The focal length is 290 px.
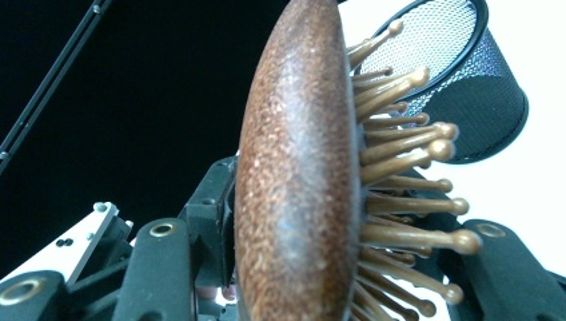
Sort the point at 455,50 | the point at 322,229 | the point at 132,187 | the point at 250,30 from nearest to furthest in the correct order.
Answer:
the point at 322,229 < the point at 455,50 < the point at 132,187 < the point at 250,30

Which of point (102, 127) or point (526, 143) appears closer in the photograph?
point (526, 143)

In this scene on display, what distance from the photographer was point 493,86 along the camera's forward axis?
0.613ft

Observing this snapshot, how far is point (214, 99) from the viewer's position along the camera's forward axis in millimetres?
1307

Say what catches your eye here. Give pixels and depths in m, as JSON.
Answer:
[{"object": "cup", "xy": [467, 86], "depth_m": 0.177}, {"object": "brush", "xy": [298, 174], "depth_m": 0.052}]

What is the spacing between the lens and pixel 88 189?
108.7cm

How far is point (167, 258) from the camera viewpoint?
6.1cm

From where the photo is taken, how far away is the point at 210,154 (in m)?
1.352

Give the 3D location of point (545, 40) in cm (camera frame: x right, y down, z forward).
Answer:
(20.5, -9.3, 22.6)

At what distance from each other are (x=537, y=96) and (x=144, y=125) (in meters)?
1.196

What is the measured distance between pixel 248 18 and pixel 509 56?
4.216 ft

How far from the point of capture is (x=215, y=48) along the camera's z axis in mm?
1267

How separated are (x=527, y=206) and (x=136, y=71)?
1.207 metres

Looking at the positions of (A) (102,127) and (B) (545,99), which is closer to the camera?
(B) (545,99)

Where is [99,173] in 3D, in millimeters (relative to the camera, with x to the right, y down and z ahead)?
(-696, 50, 1096)

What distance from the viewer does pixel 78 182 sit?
1.063 metres

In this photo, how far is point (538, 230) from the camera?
0.585 ft

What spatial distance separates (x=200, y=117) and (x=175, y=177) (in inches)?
11.33
